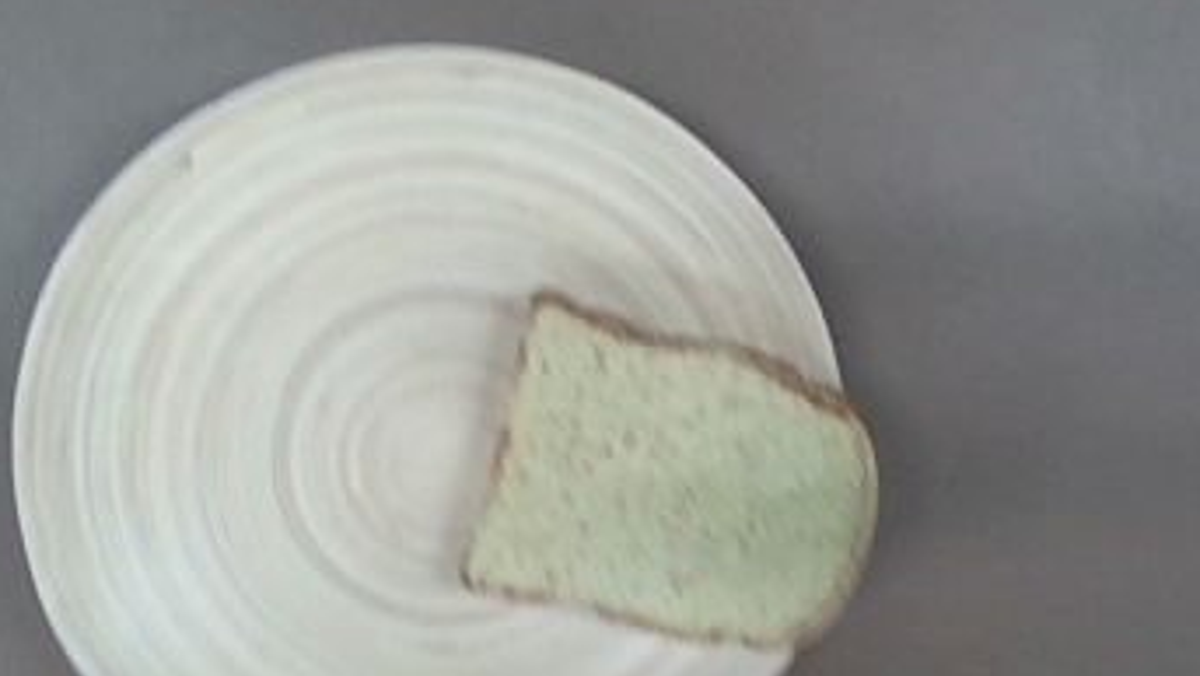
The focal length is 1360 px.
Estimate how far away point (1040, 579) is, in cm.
58.1
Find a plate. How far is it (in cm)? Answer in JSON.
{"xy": [278, 320], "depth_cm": 50.0}
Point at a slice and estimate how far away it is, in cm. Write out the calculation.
Pixel: (680, 485)
Edges: (501, 438), (870, 534)
Span in the image = √((870 − 501)² + (534 − 438)²) = 381 px
Physical span ≈ 14.1 cm
Distance from the camera = focal length × physical span / span in the image = 1360 × 14.1 / 381 = 50.3 cm
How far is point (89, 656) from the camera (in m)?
0.50
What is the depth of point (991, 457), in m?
0.57
